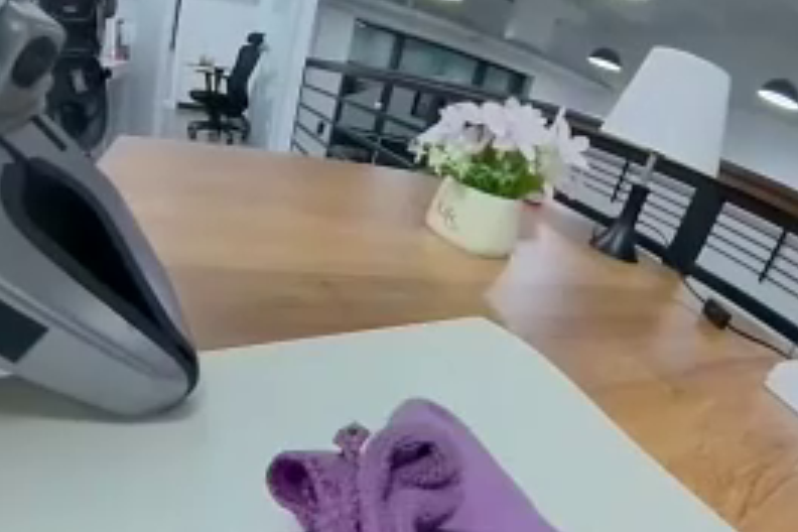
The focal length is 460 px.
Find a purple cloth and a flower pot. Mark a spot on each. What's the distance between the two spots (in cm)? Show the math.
Purple cloth: pixel (406, 479), depth: about 11.0 cm
Flower pot: pixel (467, 216), depth: about 56.3 cm
Gap across the image: about 20.5 cm
Depth gap = 56.3 - 11.0 = 45.3 cm
Total distance = sqrt(gap across the image^2 + depth gap^2) = sqrt(20.5^2 + 45.3^2) = 49.7 cm
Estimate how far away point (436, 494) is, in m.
0.11
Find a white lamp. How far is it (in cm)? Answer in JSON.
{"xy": [675, 104], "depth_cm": 62.3}
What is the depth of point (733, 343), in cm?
54.2
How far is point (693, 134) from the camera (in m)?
0.62
